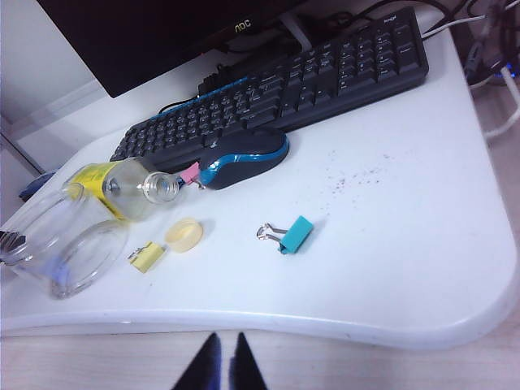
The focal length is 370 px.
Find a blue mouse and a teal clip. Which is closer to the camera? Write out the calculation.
Blue mouse: pixel (240, 156), depth ≈ 34.4 cm
Teal clip: pixel (295, 236), depth ≈ 24.7 cm
Depths: 24.7 < 34.4
Closer: teal clip
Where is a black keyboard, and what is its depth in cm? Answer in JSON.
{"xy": [360, 68], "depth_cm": 36.6}
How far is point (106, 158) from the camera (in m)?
0.657
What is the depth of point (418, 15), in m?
0.448
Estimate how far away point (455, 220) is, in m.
0.209
